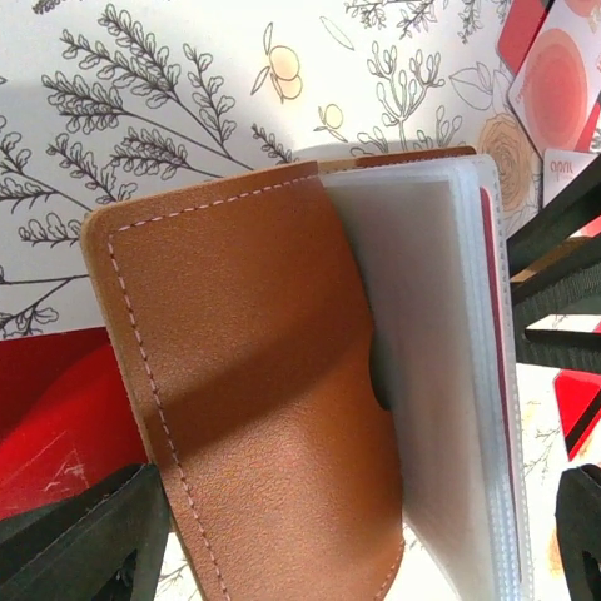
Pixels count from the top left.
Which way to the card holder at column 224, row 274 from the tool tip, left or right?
Pretty sure it's left.

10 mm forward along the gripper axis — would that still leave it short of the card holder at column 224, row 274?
Yep

